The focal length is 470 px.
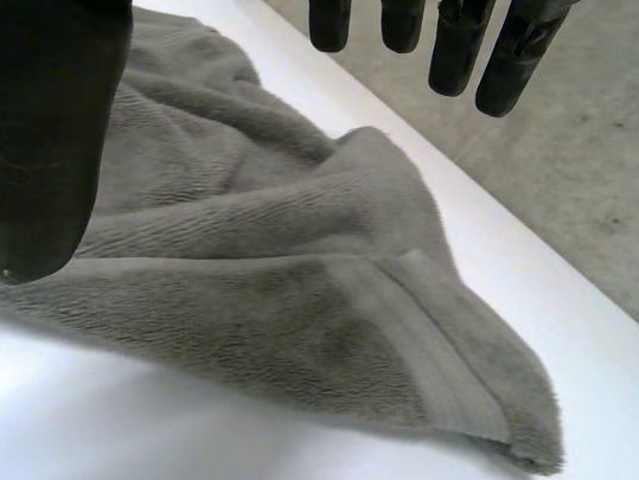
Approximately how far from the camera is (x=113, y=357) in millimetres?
197

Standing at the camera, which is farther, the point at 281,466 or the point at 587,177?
the point at 587,177

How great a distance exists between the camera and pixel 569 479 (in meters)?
0.284

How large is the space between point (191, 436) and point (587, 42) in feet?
2.099

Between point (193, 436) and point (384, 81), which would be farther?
point (384, 81)

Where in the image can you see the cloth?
(256, 282)

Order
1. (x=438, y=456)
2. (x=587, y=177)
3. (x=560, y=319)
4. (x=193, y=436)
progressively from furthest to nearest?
(x=587, y=177), (x=560, y=319), (x=438, y=456), (x=193, y=436)

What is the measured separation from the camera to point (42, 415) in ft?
0.553

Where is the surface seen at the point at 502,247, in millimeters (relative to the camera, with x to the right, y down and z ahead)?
(212, 8, 546)

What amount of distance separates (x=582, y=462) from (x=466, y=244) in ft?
0.777

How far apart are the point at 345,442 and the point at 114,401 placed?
0.105 metres

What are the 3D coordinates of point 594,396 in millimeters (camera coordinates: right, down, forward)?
(220, 125, 381)

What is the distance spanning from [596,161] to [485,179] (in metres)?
0.143

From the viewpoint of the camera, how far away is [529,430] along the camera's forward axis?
260 mm

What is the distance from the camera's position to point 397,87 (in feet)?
2.449

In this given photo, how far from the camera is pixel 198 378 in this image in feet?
0.684

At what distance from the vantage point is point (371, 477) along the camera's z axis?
21.5 cm

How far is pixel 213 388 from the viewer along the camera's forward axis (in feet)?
0.686
